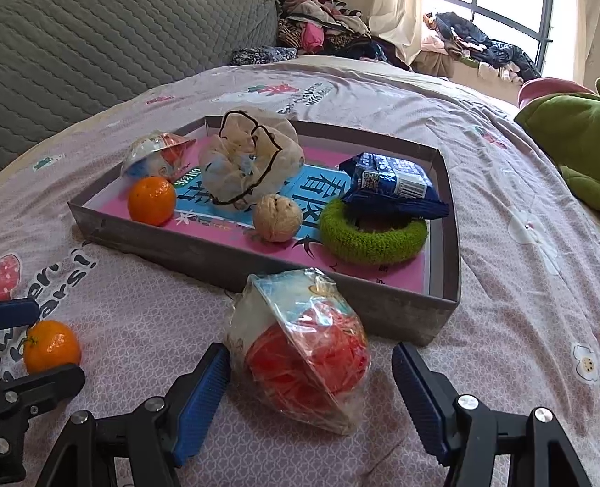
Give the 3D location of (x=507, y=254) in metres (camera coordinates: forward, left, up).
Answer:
(0.188, -0.172, -0.005)

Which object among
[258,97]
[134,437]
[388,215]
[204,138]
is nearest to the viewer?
[134,437]

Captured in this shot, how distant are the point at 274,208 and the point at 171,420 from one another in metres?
0.132

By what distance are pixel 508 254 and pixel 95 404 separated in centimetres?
30.0

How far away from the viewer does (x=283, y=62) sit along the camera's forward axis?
1.158 metres

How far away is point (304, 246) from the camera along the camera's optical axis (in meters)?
0.183

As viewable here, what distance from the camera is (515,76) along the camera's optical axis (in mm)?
1652

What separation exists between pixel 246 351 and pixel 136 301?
97 mm

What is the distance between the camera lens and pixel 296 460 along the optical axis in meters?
0.087

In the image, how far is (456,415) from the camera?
0.062 m

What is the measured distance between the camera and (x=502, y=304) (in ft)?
0.482

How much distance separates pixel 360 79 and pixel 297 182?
24.61 inches

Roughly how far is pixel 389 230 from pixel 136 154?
0.721ft

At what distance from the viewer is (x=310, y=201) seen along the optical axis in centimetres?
22.7

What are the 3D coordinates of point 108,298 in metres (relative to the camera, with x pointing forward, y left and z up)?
(0.146, 0.121, -0.031)

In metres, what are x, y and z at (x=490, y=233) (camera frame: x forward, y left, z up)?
(0.208, -0.167, 0.013)

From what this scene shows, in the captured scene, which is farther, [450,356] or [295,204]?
[295,204]

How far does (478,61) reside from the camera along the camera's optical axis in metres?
1.791

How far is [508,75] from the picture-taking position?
5.512 feet

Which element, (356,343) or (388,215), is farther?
(388,215)

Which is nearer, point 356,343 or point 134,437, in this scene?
point 134,437

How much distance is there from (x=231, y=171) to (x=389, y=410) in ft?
0.636

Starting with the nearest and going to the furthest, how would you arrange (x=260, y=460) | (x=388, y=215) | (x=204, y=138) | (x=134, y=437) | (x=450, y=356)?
(x=134, y=437)
(x=260, y=460)
(x=450, y=356)
(x=388, y=215)
(x=204, y=138)
